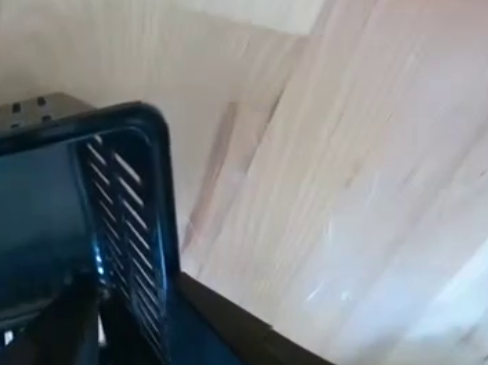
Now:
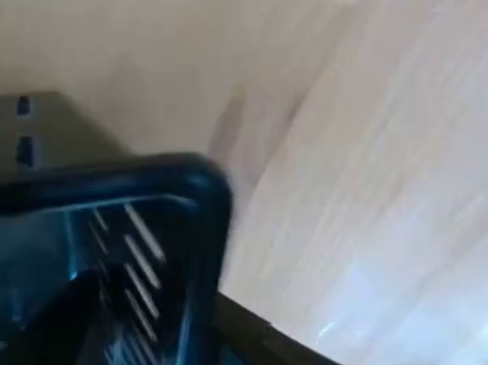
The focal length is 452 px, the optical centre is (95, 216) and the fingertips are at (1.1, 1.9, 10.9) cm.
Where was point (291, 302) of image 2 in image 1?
[281, 266]
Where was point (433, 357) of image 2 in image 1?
[407, 318]
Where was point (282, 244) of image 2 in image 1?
[269, 218]
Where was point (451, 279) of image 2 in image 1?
[411, 247]
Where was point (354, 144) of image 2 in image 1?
[316, 141]
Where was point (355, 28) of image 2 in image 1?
[308, 52]
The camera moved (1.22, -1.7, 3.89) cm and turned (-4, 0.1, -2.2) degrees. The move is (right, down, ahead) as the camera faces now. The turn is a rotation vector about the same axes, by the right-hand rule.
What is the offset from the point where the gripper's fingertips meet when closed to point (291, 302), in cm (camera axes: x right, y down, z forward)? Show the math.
Match in image 1: (281, 266)
Lens distortion: small
Corrected for the turn = (281, 266) rotated by (4, -0.1, 2.2) degrees = (278, 241)
Parallax in y = 241 - 302 = -61 px
Pixels from centre = 241 - 216 = 25 px
Depth = (focal length * move down - pixels from centre * move ahead) / parallax = (452 * (-1.7) - 25 * 3.89) / (-61) = (-768.4 - 97.25) / (-61) = -865.65 / (-61) = 14.2 cm
Right of the camera = (x - centre x) * depth / focal length = (291 - 95) * 14.2 / 452 = 6.2 cm
Down from the camera = (y - centre y) * depth / focal length = (302 - 216) * 14.2 / 452 = 2.7 cm
From the fingertips = (right, down, depth) - fingertips = (6.2, 2.7, 14.2) - (1.1, 1.9, 10.9) = (5.1, 0.8, 3.3) cm
Would the fingertips close on that exact spot? no
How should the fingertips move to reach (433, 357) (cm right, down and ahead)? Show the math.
Match in image 1: (407, 318)
Lens distortion: small
Corrected for the turn = (407, 318) rotated by (4, -0.1, 2.2) degrees = (398, 297)
Parallax in y = 297 - 357 = -60 px
Pixels from centre = 297 - 216 = 81 px
Depth = (focal length * move down - pixels from centre * move ahead) / parallax = (452 * (-1.7) - 81 * 3.89) / (-60) = (-768.4 - 315.09) / (-60) = -1083.49 / (-60) = 18.1 cm
Right of the camera ≈ 13.8 cm
Down from the camera ≈ 5.7 cm
From the fingertips = (right, down, depth) - fingertips = (13.8, 5.7, 18.1) - (1.1, 1.9, 10.9) = (12.7, 3.8, 7.2) cm
Would the fingertips close on that exact spot? no
